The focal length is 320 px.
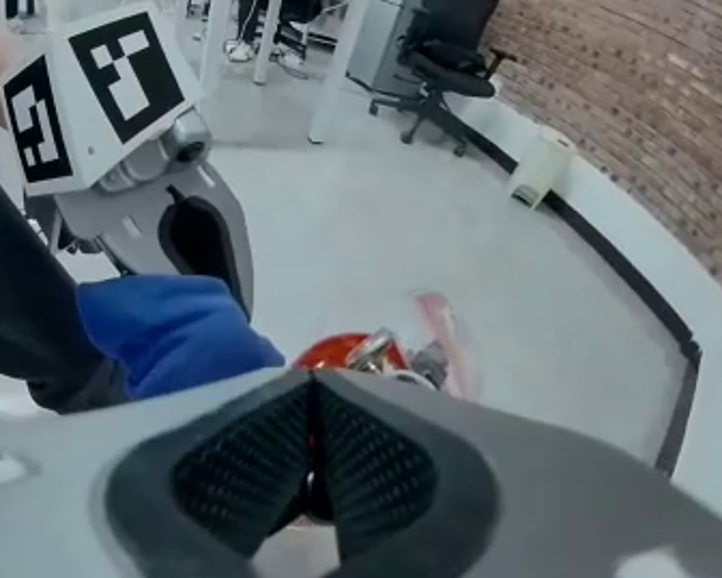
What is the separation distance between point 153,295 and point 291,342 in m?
0.555

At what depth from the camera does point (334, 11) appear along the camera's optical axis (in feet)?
9.863

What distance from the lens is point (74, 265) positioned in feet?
1.860

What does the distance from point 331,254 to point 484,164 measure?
59.20 inches

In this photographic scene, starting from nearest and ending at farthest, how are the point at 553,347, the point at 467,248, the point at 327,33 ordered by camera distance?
the point at 553,347, the point at 467,248, the point at 327,33

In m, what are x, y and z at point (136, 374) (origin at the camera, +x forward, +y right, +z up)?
(0.132, -0.102, -0.045)

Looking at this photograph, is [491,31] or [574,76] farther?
[491,31]

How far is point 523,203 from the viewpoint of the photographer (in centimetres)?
170.8

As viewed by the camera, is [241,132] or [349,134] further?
[349,134]

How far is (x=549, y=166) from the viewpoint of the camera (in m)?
1.493

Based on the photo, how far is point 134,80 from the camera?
101 mm

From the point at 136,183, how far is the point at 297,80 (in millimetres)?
2154

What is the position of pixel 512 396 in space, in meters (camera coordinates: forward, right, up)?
(0.807, 0.379, -0.278)

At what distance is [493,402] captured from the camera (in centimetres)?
77.4

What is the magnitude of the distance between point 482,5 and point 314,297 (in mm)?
2053

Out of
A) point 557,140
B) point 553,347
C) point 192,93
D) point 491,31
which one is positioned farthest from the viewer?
point 491,31

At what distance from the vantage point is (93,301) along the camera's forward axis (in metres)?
0.125

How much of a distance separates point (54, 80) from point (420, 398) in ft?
0.550

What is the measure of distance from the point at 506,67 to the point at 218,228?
2437 millimetres

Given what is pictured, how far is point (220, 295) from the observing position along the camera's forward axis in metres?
0.169

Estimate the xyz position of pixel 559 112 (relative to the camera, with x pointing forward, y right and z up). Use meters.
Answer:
(1.651, 1.249, 0.992)

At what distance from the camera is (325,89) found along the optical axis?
112.3 centimetres

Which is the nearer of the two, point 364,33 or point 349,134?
point 349,134
